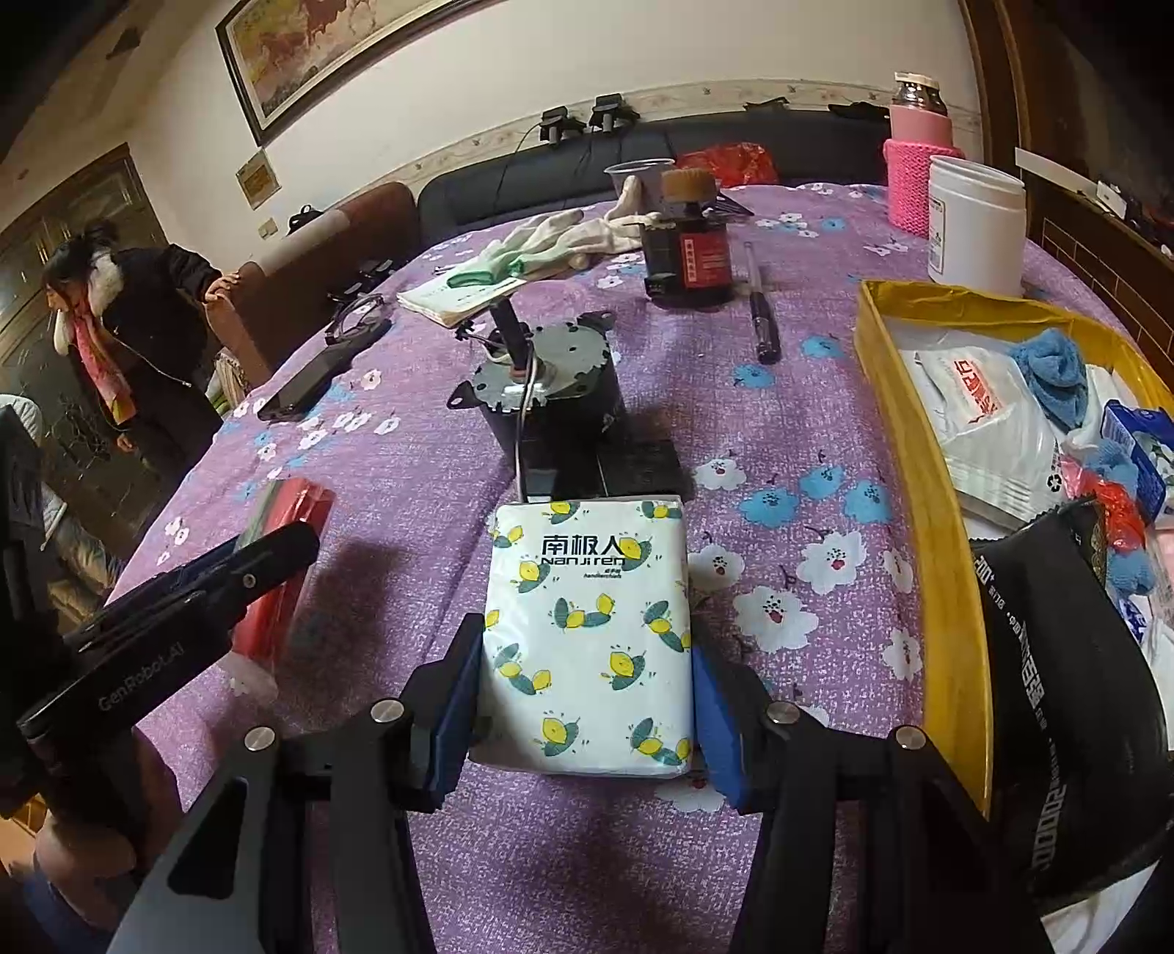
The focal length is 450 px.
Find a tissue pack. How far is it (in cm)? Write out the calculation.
Location: (591, 639)
Opposite edges: (484, 629), (690, 638)
Size in the image = sqrt((690 - 484)**2 + (638 - 629)**2) = 206 px
True size ~ 5.0 cm
Depth = focal length * true size / size in the image = 450 * 5.0 / 206 = 10.9 cm
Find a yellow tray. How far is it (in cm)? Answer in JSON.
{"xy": [947, 588], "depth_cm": 9.2}
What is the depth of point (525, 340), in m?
0.155
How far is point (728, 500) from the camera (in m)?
0.168
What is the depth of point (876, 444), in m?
0.159
